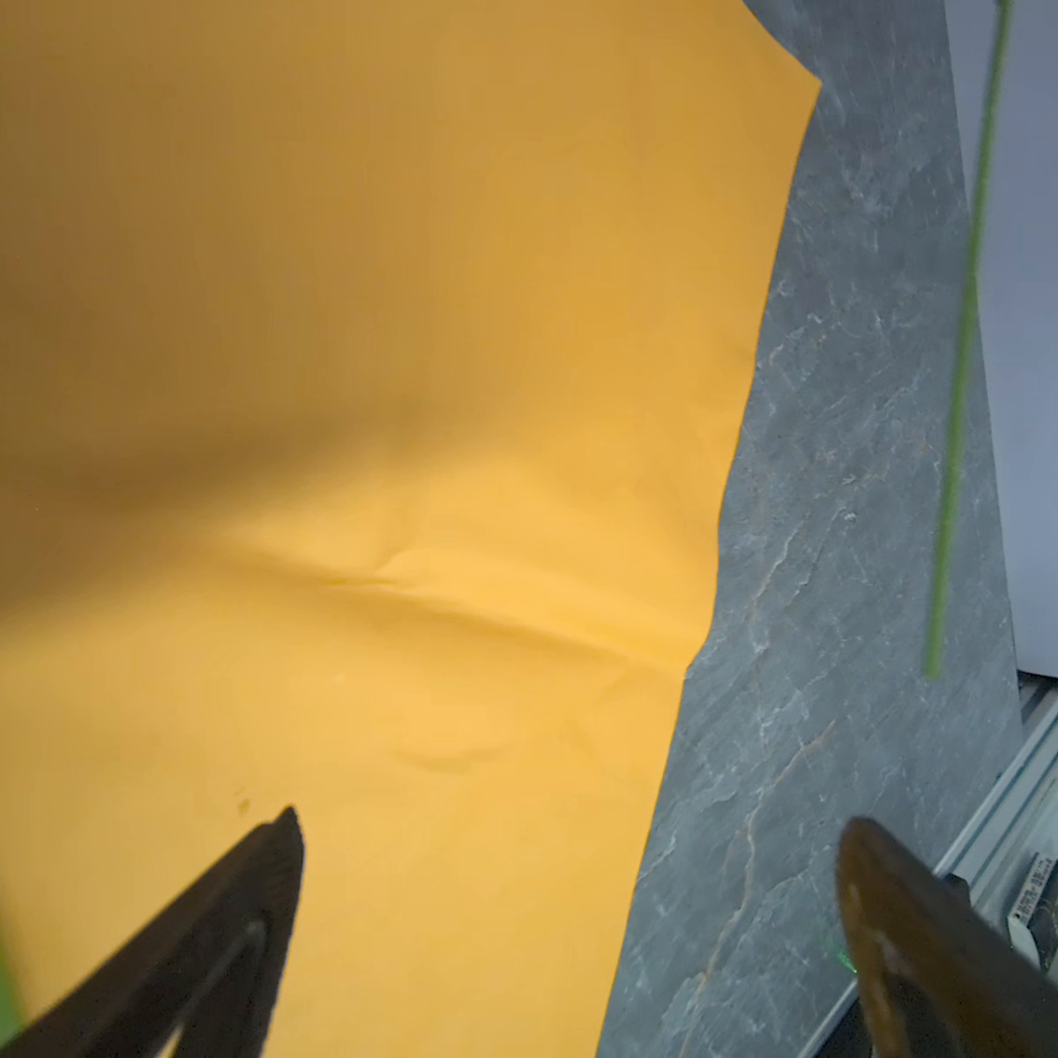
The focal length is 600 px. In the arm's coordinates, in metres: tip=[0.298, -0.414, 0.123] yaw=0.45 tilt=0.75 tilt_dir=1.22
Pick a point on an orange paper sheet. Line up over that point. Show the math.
Orange paper sheet: pixel (299, 295)
Spot straight below the gripper: (356, 710)
Error right in the picture: about -0.018 m
Error up in the picture: about 0.113 m
Picture right, in the arm's axes = (cos(yaw), sin(yaw)) = (cos(0.45), sin(0.45)) = (0.900, 0.435)
Picture up, in the arm's axes = (-sin(yaw), cos(yaw)) = (-0.435, 0.900)
Move = error right * picture right + error up * picture up = -0.018 * (0.900, 0.435) + 0.113 * (-0.435, 0.900) = (-0.065, 0.094) m
Goal = tip + move = (0.298, -0.414) + (-0.065, 0.094) = (0.233, -0.320) m
Length of the move = sqrt((-0.065)^2 + 0.094^2) = 0.114 m
Lined up before the move (within 0.02 m)? 0.114 >= 0.02, so no
